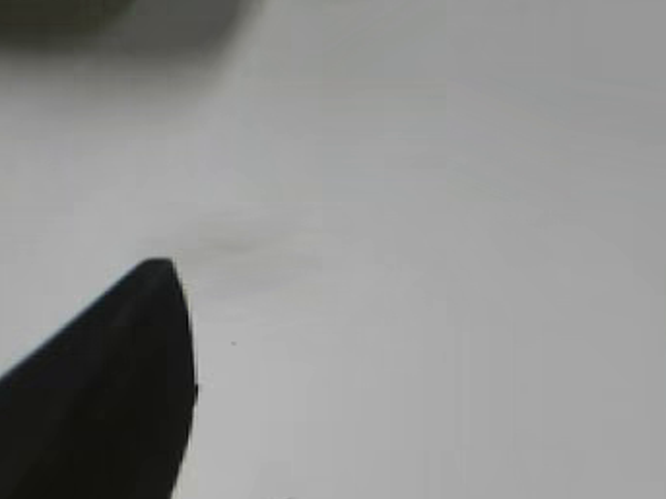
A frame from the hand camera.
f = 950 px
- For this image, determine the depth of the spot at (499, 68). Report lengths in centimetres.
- The depth of the spot at (499, 68) is 39.8 cm.
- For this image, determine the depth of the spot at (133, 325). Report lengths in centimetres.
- The depth of the spot at (133, 325) is 10.3 cm.
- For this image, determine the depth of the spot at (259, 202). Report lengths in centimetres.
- The depth of the spot at (259, 202) is 37.3 cm.
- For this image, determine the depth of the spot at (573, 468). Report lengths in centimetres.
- The depth of the spot at (573, 468) is 31.5 cm.
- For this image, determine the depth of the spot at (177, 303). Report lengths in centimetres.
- The depth of the spot at (177, 303) is 11.7 cm.
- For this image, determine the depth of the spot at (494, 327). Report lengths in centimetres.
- The depth of the spot at (494, 327) is 34.1 cm.
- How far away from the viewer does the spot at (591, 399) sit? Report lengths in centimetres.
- In this image, the depth of the spot at (591, 399) is roughly 32.6 cm.
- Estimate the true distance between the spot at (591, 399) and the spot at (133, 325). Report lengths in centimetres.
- A string stretched from the spot at (591, 399) to the spot at (133, 325) would measure 25.2 cm.
